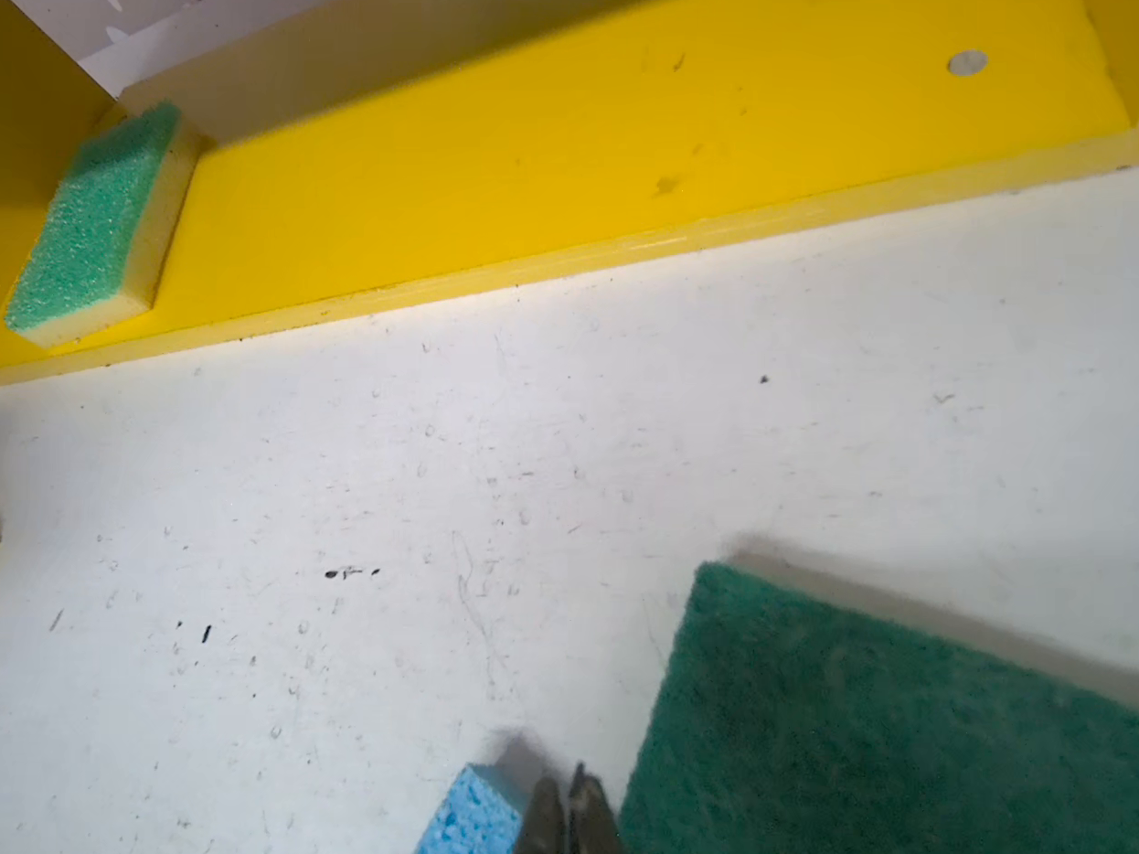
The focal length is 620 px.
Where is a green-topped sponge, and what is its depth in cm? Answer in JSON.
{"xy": [89, 278], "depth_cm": 27.4}
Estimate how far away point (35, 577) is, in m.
0.258
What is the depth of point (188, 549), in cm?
23.1
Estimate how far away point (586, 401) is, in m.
0.194
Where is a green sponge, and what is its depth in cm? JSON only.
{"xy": [918, 831], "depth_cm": 11.1}
